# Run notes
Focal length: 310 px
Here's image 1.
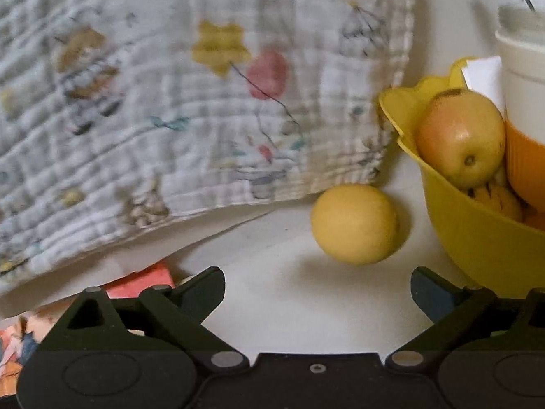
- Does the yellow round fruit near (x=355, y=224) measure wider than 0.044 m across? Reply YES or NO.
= YES.
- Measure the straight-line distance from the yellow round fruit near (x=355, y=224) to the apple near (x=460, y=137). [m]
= 0.084
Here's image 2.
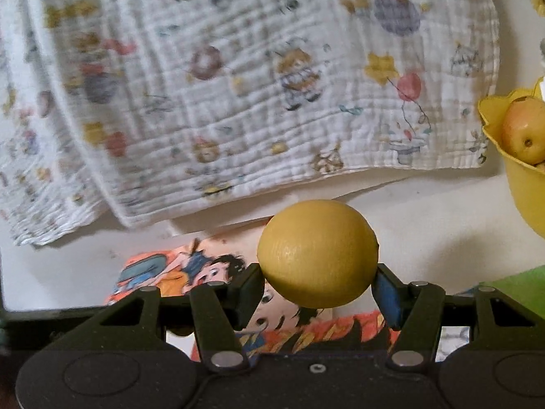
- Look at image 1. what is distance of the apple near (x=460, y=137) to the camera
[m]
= 0.149
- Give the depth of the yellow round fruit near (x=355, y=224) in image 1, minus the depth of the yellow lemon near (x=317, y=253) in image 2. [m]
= 0.076
